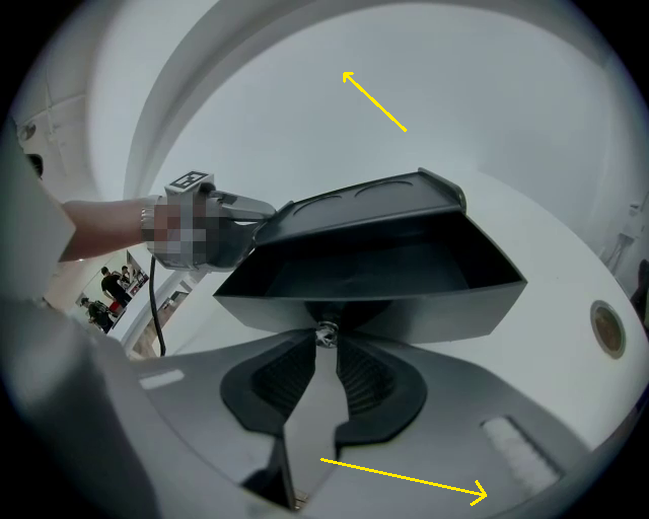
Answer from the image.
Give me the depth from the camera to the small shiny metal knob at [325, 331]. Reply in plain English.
Roughly 10.3 centimeters.
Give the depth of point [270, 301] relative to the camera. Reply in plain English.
The depth is 11.6 centimeters.
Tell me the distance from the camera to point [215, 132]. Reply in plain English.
40.5 centimeters, roughly.
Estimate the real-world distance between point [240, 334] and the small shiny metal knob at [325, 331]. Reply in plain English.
It's about 16.6 centimeters.
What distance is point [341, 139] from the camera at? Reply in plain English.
The camera is 38.5 centimeters from point [341, 139].
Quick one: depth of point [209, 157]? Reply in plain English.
Roughly 47.6 centimeters from the viewpoint.
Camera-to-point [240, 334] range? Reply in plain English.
It's about 19.5 centimeters away.
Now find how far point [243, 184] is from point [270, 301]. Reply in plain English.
They're about 60.5 centimeters apart.
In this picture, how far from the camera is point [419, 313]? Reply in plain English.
I'd estimate 9.4 centimeters.
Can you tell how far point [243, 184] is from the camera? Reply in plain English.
The depth is 53.9 centimeters.
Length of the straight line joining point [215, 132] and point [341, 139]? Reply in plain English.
47.8 centimeters or so.
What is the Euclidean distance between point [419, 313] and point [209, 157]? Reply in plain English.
roughly 80.6 centimeters
